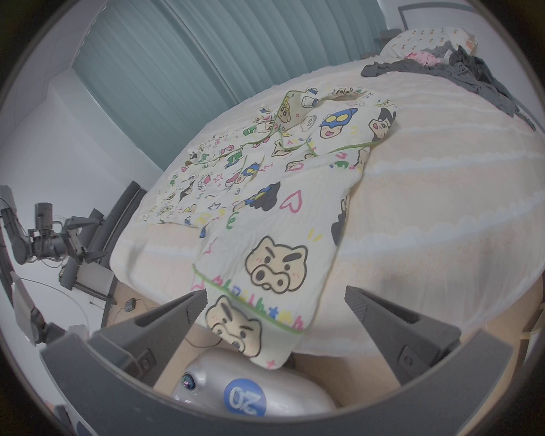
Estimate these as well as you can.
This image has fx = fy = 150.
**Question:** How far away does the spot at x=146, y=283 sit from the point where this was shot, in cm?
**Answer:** Looks like 21.2cm.

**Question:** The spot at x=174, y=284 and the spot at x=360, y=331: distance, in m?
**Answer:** I'd say 0.220m.

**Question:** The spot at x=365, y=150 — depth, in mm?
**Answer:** Maybe 135mm.

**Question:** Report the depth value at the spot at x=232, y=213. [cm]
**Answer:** Estimated at 16.6cm.

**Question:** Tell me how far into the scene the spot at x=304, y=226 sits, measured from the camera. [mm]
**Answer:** Roughly 116mm.

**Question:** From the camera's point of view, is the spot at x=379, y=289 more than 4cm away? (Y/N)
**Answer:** Y

